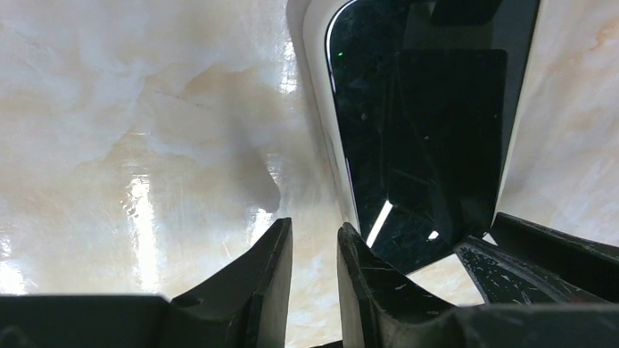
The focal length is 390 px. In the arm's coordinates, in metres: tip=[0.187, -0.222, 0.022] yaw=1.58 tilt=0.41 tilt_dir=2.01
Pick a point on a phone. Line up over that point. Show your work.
Phone: pixel (419, 32)
Where the gripper would land: (299, 210)
Error right in the image ~ 0.032 m
Error up in the image ~ 0.073 m
Image right, in the arm's axes = (cos(yaw), sin(yaw)) = (cos(1.58), sin(1.58)) = (-0.009, 1.000)
Image up, in the arm's axes = (-sin(yaw), cos(yaw)) = (-1.000, -0.009)
Move = error right * image right + error up * image up = 0.032 * (-0.009, 1.000) + 0.073 * (-1.000, -0.009) = (-0.073, 0.031) m
Goal = tip + move = (0.187, -0.222) + (-0.073, 0.031) = (0.114, -0.191) m
Distance to move = sqrt((-0.073)**2 + 0.031**2) = 0.079 m
Lined up already (within 0.02 m)? 0.079 >= 0.02, so no
